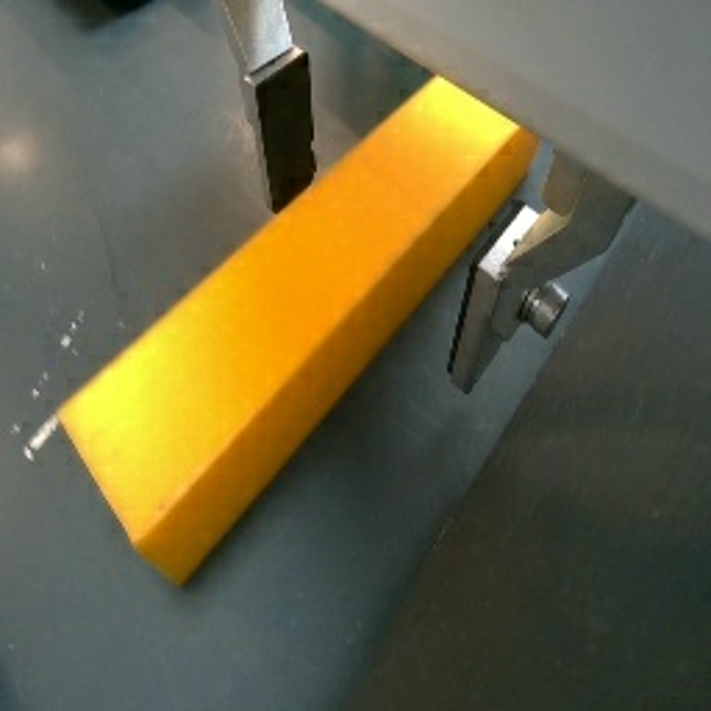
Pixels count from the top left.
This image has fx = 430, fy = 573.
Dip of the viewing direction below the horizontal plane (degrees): 58 deg
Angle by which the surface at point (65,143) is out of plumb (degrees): 90 deg
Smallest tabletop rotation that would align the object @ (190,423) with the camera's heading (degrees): 41 deg
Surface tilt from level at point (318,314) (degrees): 0 deg
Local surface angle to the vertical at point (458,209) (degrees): 8 deg
